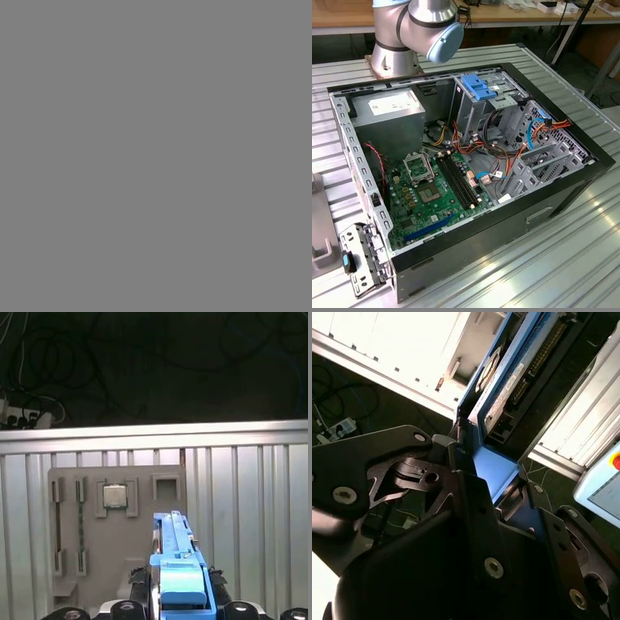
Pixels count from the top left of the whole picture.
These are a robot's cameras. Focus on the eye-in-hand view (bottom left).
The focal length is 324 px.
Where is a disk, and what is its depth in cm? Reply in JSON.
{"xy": [177, 588], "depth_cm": 12.0}
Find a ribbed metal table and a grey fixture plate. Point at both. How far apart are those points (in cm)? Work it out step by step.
Ribbed metal table: pixel (303, 527), depth ~ 49.8 cm
Grey fixture plate: pixel (132, 552), depth ~ 49.5 cm
Gap in the image plane ~ 26.8 cm
Depth gap = 49.8 - 49.5 = 0.3 cm
Straight-line distance = sqrt(gap in the image plane**2 + depth gap**2) = sqrt(26.8**2 + 0.3**2) = 26.8 cm
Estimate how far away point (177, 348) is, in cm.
130.4
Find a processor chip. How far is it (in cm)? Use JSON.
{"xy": [113, 495], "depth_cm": 47.9}
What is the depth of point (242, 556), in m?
0.501
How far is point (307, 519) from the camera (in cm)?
49.8
